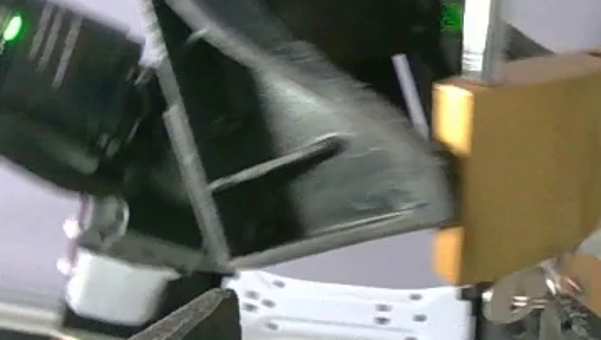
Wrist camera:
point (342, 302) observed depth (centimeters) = 57.1
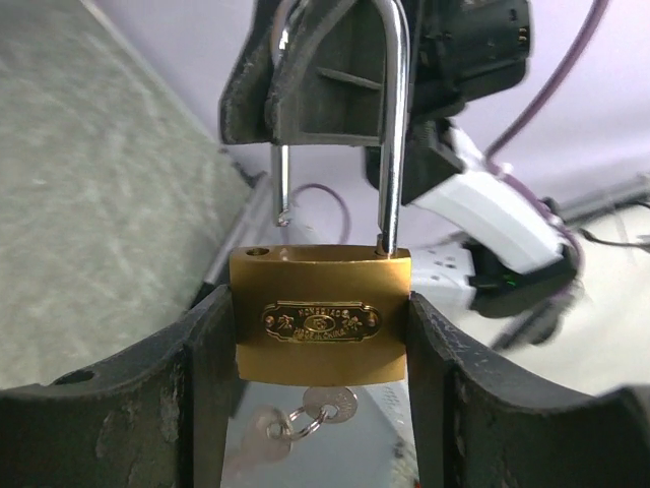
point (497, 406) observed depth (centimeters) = 5.8
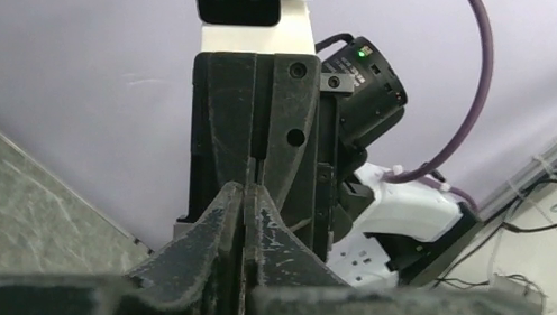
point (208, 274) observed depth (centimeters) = 7.9
